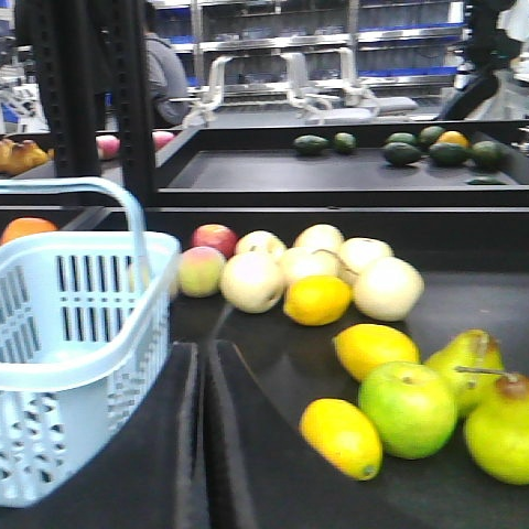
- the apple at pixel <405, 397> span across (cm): 7.1
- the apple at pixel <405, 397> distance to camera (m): 0.459
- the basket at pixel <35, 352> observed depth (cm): 63.9
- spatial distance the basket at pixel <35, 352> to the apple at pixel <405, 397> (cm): 40.4
